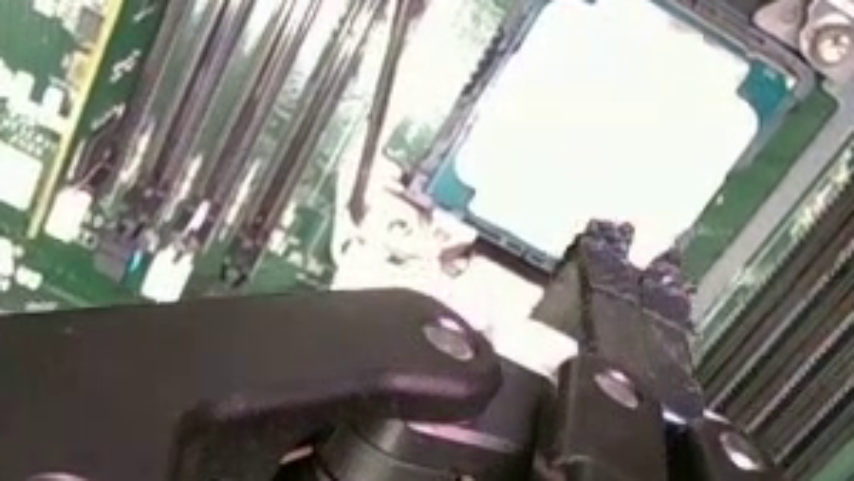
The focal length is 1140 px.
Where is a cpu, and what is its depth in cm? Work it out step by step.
Position in the image: (607, 115)
Edge pixels: (533, 249), (679, 21)
Apparent size = sqrt((679 - 533)**2 + (249 - 21)**2) = 271 px
True size ~ 4.8 cm
Distance from the camera = focal length * true size / apparent size = 1140 * 4.8 / 271 = 20.2 cm
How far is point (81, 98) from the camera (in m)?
0.173
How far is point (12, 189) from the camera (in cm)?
22.1
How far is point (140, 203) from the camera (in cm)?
21.0
